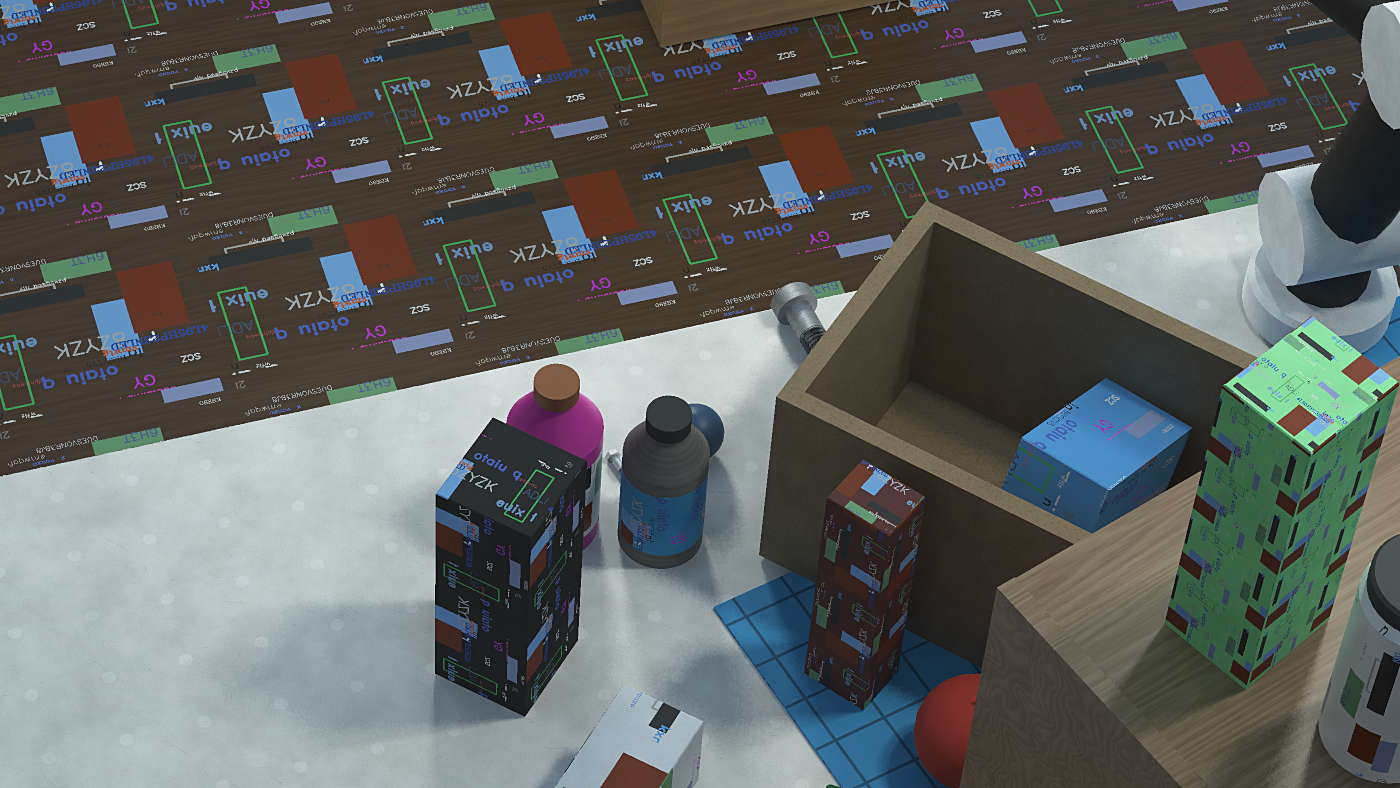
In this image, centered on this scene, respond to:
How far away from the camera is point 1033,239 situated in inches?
147.51

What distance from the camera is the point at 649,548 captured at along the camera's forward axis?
8.846 feet

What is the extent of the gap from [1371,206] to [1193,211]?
106.0 centimetres

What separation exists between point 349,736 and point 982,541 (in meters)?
0.427

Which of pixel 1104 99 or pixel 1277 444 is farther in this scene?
pixel 1104 99

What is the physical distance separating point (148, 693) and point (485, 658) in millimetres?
222

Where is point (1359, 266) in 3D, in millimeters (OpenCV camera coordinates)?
(455, -88, 2794)

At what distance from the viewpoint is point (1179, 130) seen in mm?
3843

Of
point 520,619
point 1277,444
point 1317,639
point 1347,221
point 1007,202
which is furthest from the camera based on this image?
point 1007,202

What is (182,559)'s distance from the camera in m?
2.696

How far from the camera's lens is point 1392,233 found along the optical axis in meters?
2.780

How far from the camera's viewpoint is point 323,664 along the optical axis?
2649 mm

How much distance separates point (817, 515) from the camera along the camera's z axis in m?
2.654

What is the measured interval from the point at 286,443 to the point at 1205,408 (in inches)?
24.50

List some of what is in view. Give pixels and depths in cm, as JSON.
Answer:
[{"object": "bolt", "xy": [799, 313], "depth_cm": 282.7}]

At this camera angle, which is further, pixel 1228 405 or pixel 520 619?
pixel 520 619

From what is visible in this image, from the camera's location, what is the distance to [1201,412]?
267.7 centimetres

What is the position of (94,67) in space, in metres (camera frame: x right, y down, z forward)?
(-0.571, -0.308, 3.819)
